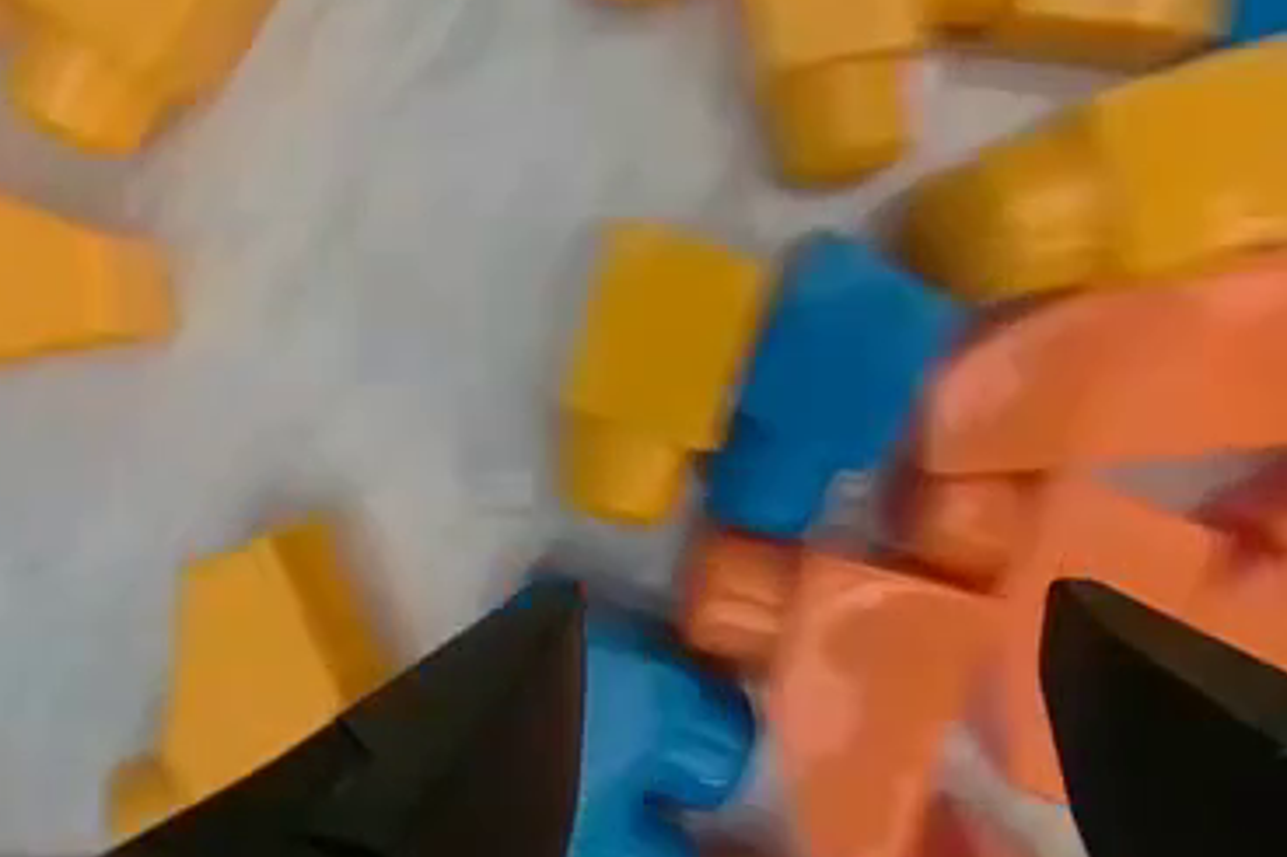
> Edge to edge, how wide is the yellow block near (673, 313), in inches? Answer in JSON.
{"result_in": 1.2}
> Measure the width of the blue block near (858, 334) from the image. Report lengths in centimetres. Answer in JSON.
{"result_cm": 3.2}
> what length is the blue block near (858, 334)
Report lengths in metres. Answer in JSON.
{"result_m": 0.059}
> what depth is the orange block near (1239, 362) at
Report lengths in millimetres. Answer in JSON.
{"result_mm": 222}
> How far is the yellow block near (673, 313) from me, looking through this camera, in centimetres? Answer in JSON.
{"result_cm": 21.7}
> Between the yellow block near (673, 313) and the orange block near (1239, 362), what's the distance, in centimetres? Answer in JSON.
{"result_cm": 11.2}
